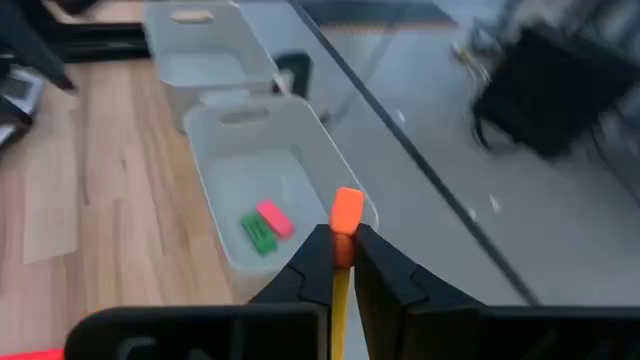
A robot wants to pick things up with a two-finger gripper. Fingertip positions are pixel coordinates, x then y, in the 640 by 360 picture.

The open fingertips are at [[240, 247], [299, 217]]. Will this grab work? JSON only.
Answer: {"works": true}

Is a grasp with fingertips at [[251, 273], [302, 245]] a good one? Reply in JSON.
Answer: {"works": false, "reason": "misses"}

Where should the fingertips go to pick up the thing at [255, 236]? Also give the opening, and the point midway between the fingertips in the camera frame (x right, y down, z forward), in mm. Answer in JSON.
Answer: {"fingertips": [[239, 243], [290, 212]], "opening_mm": 68, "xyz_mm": [-56, 49, 353]}

